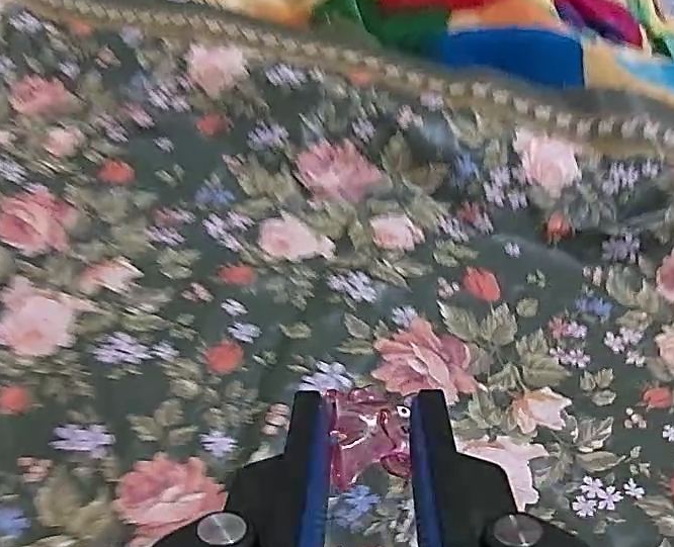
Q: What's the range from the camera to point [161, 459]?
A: The camera is 28 cm from point [161, 459].
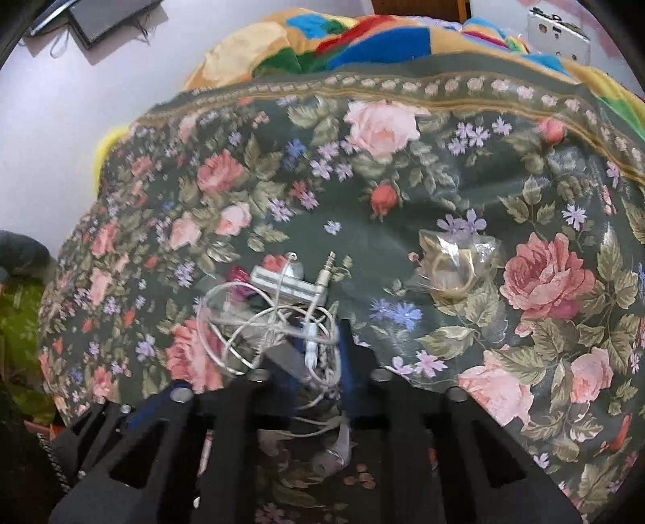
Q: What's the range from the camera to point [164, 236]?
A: The camera is 22 cm from point [164, 236].
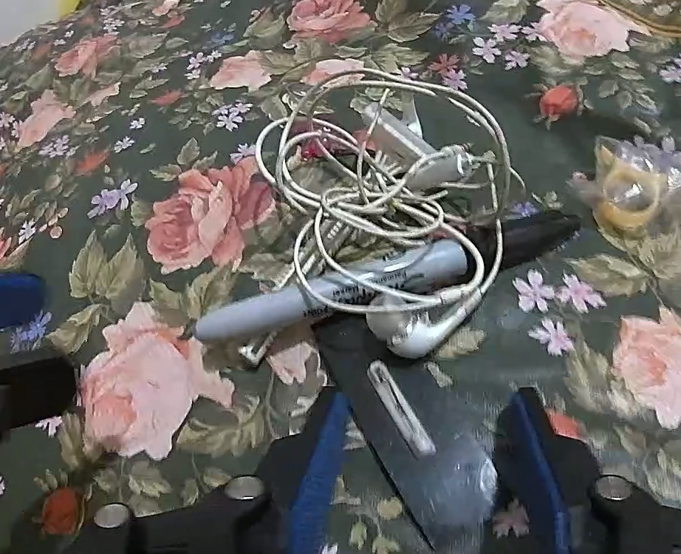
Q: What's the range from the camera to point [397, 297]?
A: The camera is 12 cm from point [397, 297].
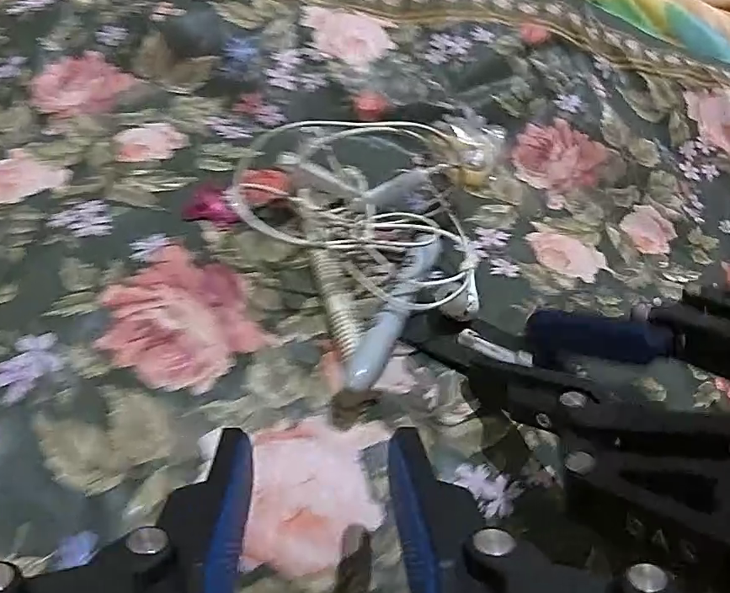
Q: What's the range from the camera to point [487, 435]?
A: The camera is 17 cm from point [487, 435].
